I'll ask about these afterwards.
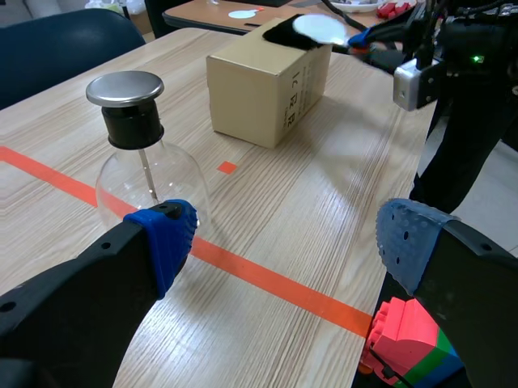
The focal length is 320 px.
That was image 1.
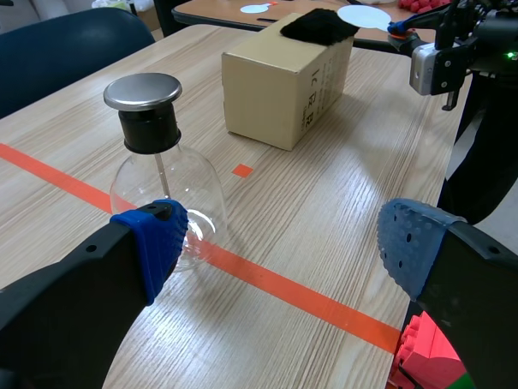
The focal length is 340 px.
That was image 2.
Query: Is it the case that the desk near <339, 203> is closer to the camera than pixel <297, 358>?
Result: No
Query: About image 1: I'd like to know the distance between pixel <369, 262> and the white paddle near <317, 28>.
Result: Approximately 12.0in
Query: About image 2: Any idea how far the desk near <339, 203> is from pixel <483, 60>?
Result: Approximately 7.5in
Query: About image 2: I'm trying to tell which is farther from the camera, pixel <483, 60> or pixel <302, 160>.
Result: Pixel <302, 160>
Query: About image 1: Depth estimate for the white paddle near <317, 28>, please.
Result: Approximately 16.0in
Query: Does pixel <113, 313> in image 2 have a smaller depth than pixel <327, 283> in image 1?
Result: Yes
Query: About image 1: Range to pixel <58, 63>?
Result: Approximately 22.8in
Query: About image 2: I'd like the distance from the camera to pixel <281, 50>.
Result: Approximately 15.1in
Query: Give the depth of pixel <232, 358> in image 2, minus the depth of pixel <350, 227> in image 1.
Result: -3.2in
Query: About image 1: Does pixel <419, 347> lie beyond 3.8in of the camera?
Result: Yes
